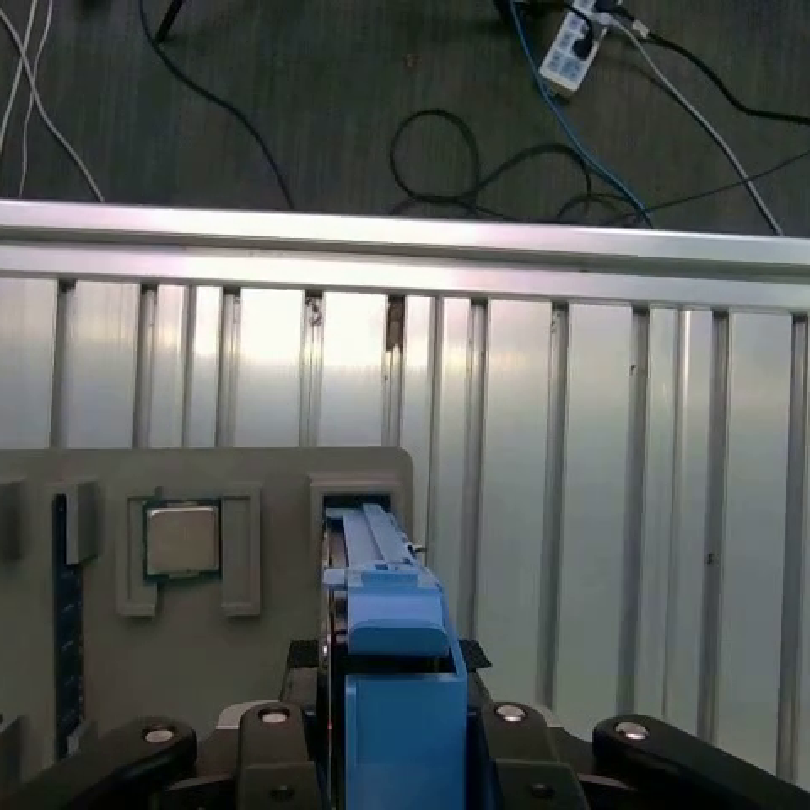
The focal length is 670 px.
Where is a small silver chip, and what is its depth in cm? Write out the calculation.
Location: (184, 542)
Opposite edges: (145, 540), (218, 540)
Size in pixels = 218 - 145 = 73 px
Physical size ≈ 3.2 cm
Distance from the camera = focal length × physical size / size in pixels = 670 × 3.2 / 73 = 29.4 cm
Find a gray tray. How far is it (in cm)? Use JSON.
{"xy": [272, 488], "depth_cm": 31.2}
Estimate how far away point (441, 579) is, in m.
0.322
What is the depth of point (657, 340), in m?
0.326
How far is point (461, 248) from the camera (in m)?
0.325
